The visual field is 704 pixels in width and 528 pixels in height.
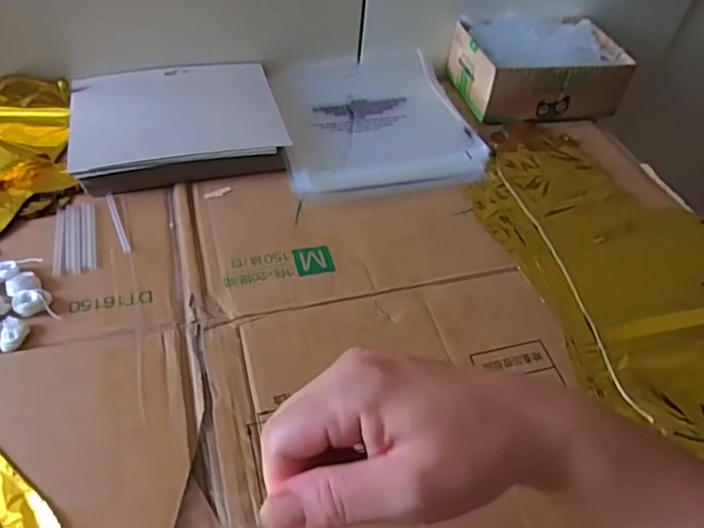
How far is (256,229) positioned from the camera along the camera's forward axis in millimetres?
540

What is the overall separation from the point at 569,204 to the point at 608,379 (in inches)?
7.81

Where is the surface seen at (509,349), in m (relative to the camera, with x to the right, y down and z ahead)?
(0.129, 0.070, 0.469)

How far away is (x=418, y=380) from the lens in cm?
21.8

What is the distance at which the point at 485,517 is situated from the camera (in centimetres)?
38.1

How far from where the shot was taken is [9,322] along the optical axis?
1.442 ft

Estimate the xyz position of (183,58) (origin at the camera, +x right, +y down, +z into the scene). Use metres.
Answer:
(-0.219, -0.268, 0.742)

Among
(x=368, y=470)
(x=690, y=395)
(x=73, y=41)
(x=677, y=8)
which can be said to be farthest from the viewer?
(x=677, y=8)

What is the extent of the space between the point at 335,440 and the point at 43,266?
1.228 feet

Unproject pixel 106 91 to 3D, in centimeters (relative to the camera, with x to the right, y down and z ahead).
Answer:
(-26.7, -18.7, 62.0)

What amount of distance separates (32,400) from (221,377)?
0.430ft

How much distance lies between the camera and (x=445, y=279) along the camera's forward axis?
51.0 cm

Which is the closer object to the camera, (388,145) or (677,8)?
(388,145)

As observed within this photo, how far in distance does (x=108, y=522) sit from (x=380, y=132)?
46.4cm

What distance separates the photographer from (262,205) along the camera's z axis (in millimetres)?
561

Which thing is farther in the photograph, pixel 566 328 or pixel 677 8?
pixel 677 8

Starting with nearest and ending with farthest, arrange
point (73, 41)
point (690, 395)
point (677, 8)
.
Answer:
point (690, 395) → point (73, 41) → point (677, 8)

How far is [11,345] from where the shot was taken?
1.417ft

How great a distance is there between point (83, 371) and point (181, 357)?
2.76 inches

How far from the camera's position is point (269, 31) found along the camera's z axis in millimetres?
738

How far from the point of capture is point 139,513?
35.9 cm

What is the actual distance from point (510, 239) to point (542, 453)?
0.350 metres

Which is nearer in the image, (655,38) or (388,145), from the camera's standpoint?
(388,145)
